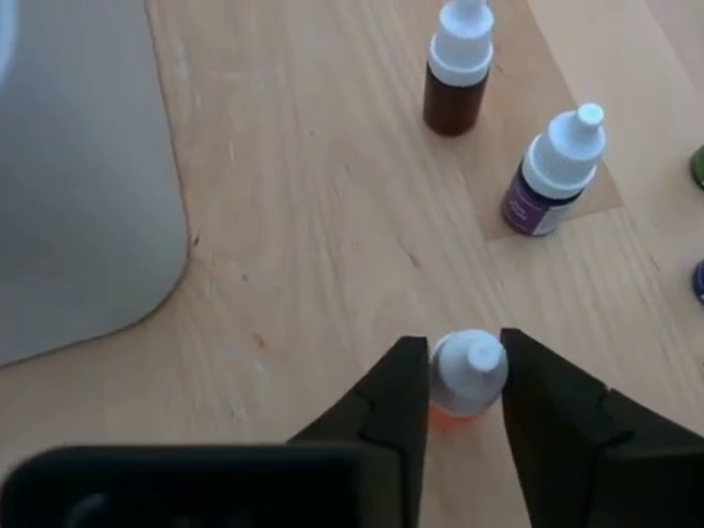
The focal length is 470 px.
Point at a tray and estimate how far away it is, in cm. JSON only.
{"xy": [49, 220], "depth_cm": 8.7}
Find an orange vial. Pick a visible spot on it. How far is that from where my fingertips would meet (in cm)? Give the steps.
Where the fingertips would meet: pixel (463, 350), depth ~ 10.9 cm
Orange vial: pixel (462, 385), depth ~ 9.1 cm
Ahead = object depth - fingertip depth = 9.1 - 10.9 = -1.8 cm
Right of the fingertips ~ -0.2 cm
Down from the fingertips ~ 0.4 cm
Straight-line distance = sqrt(ahead**2 + right**2 + down**2) = sqrt((-1.8)**2 + (-0.2)**2 + 0.4**2) = 1.9 cm
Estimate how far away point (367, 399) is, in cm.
7.0
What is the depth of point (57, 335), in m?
0.118
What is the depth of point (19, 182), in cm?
7.9
